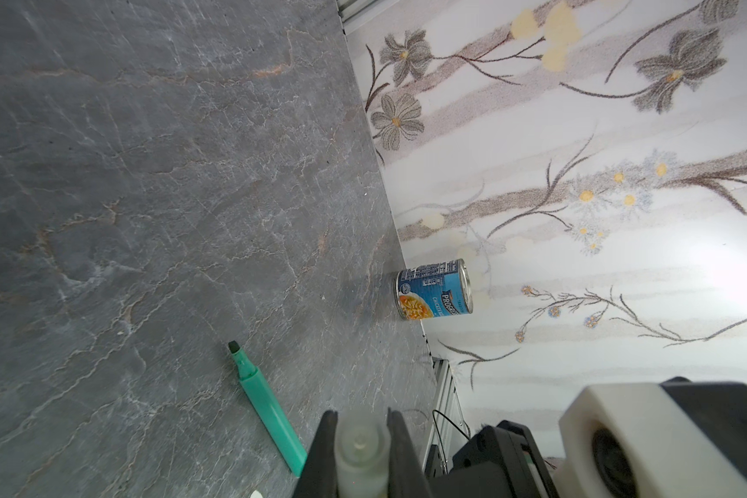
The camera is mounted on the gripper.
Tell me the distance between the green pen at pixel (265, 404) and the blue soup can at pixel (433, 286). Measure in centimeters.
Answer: 31.0
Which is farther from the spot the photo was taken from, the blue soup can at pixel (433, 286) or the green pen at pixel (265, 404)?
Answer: blue soup can
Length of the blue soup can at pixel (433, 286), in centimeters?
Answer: 11.5
